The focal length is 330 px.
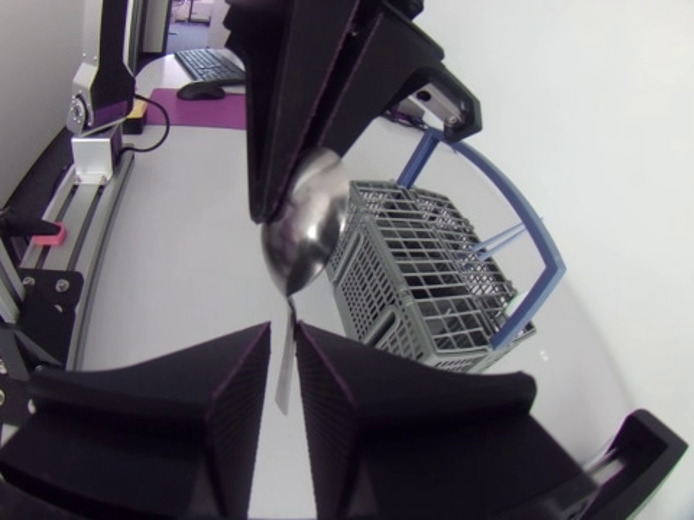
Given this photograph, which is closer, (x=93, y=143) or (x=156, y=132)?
(x=93, y=143)

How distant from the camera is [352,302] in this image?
1.149 feet

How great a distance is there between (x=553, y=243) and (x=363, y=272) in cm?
18.4

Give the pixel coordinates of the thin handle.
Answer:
[285,379]

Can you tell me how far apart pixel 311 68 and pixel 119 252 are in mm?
357

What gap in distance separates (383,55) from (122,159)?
442 millimetres

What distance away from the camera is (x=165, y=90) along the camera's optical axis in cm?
68.1

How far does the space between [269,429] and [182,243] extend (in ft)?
0.804

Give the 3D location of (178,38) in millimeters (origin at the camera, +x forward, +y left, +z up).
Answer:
(3546, 2329, 3289)

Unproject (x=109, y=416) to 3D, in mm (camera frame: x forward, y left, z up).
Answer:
(34, 32, -23)

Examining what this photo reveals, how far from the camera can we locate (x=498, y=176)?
252mm

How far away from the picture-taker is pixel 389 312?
28.6 cm

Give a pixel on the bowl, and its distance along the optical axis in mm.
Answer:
[301,237], 80 mm

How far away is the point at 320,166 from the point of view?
7.9 centimetres

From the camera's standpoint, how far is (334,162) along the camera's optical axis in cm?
8.2

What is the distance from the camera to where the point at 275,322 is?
13.36 inches

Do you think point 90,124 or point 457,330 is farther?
point 90,124

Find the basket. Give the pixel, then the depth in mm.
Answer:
(431, 275), 288 mm

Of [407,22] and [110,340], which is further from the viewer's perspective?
[110,340]

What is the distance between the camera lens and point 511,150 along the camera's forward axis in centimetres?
81.3
